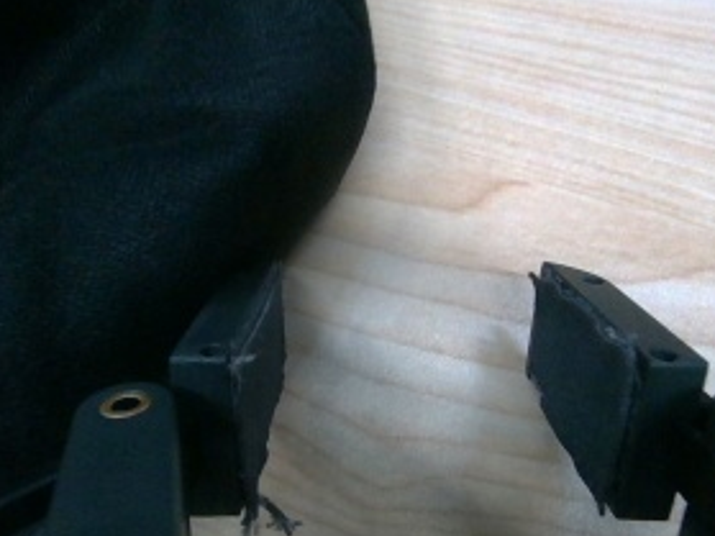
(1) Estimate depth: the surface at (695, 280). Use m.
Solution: 0.142 meters
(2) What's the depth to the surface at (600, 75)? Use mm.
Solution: 160 millimeters
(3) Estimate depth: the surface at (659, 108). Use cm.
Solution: 15.4 centimeters
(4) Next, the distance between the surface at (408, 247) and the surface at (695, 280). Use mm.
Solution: 74 millimeters
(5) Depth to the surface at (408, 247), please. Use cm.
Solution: 15.9 centimeters
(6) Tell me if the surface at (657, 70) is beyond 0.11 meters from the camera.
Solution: yes
